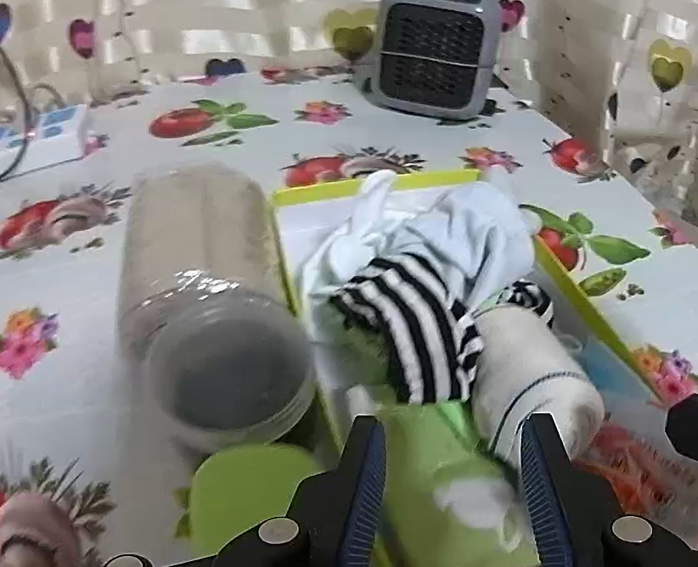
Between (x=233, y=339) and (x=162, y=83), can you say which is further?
(x=162, y=83)

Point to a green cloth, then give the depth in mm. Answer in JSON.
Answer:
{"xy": [459, 501], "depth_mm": 183}

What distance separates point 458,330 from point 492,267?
5.4cm

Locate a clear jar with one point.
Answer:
(205, 297)

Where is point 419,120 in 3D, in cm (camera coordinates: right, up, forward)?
(6.6, 16.1, 49.9)

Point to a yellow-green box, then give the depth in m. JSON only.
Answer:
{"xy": [584, 303], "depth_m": 0.265}

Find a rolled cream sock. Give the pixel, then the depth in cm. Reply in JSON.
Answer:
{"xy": [536, 382], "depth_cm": 17.8}

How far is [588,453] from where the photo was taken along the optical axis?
184 millimetres

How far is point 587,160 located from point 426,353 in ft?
1.168

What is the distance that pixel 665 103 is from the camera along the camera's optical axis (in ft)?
2.016

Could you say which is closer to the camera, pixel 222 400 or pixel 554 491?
pixel 554 491

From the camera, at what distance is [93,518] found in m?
0.205

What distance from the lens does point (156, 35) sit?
0.503 meters

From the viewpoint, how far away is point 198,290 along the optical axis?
0.224m

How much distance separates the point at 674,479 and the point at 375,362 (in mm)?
142

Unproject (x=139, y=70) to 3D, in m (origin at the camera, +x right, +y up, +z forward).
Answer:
(-0.248, 0.239, 0.531)

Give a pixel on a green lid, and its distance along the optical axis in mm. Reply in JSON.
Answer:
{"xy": [247, 492], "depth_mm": 160}

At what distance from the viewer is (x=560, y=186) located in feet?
1.371

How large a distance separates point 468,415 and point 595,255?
206mm

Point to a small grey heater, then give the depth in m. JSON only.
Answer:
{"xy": [438, 47], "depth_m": 0.448}

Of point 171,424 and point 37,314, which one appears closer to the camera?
point 171,424

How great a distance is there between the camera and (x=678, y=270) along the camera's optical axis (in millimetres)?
336

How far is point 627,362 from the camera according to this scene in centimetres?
23.0
